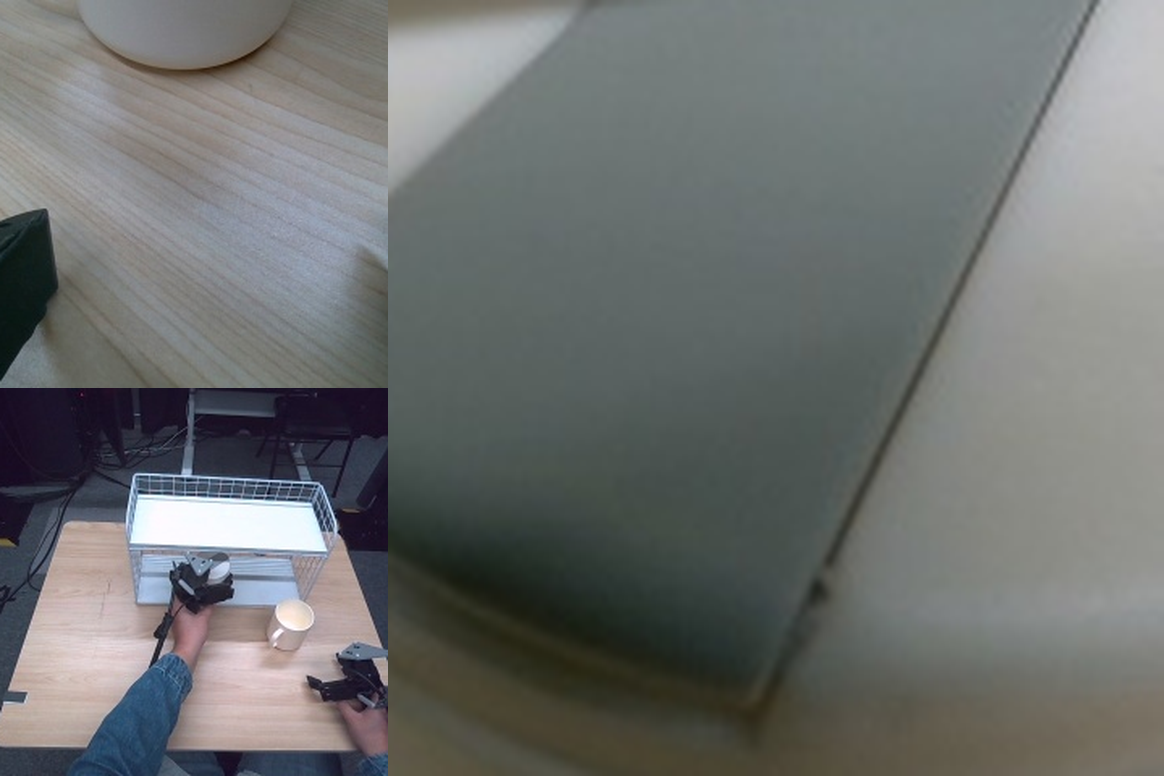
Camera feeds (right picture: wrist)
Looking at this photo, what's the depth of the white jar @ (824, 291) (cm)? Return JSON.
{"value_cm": 5.6}
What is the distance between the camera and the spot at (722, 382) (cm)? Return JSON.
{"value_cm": 5.2}
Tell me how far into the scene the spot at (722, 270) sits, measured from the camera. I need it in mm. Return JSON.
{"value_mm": 56}
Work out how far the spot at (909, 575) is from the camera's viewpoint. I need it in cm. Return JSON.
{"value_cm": 4.9}
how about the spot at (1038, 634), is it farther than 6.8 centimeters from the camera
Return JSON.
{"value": false}
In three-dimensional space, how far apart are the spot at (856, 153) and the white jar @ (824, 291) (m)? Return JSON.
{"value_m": 0.010}
